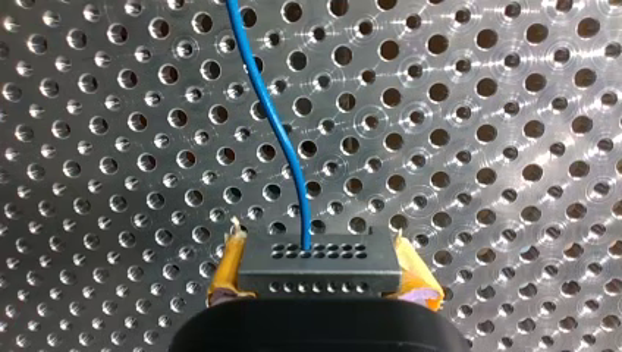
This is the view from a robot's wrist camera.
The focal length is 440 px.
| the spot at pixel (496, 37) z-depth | 18.6 cm. |
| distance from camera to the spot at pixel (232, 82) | 20.2 cm. |
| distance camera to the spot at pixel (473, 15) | 18.4 cm. |
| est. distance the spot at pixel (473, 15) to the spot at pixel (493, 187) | 7.6 cm. |
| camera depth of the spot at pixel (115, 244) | 23.4 cm. |
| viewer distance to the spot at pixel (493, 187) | 20.5 cm. |
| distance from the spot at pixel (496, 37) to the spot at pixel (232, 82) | 11.6 cm. |
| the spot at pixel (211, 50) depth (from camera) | 19.9 cm. |
